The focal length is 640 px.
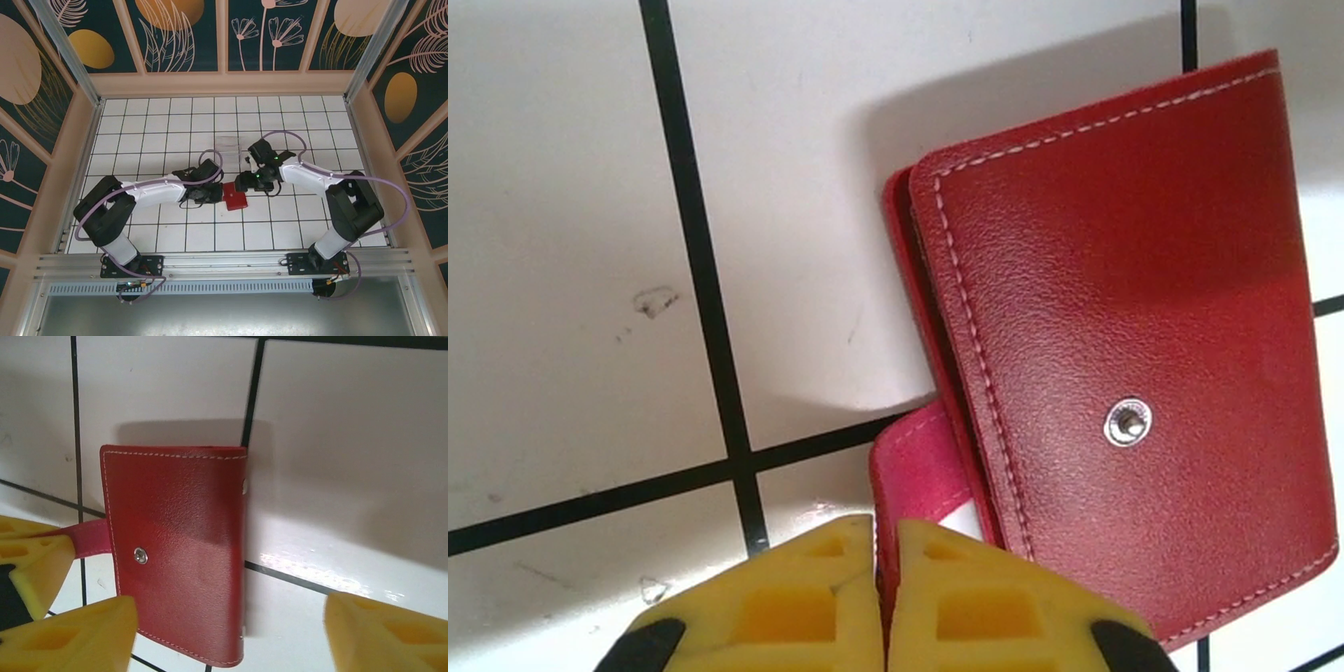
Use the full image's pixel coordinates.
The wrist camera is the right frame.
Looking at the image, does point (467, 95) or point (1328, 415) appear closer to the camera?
point (467, 95)

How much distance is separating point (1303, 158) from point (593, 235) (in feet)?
0.48

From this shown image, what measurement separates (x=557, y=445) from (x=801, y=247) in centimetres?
4.8

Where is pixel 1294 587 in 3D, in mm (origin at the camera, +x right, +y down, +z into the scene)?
(83, 52, 135)

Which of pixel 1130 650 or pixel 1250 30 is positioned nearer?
pixel 1130 650

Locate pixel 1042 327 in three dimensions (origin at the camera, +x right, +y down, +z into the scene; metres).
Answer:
(0.024, -0.001, 0.104)

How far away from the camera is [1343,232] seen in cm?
15.1

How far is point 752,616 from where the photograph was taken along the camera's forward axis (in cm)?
7.1

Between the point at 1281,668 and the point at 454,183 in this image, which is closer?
the point at 454,183

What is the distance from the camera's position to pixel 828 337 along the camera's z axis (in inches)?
4.23

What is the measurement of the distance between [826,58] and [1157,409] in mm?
83

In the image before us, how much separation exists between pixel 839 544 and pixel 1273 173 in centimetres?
9.9

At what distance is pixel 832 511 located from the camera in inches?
4.48

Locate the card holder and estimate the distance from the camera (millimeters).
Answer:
(1114,350), 109 millimeters

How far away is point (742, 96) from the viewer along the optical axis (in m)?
0.10

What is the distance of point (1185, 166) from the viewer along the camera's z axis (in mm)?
107

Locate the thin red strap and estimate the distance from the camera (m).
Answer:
[922, 461], 0.113 m

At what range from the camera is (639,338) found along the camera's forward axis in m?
0.10

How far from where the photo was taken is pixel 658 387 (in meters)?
0.10
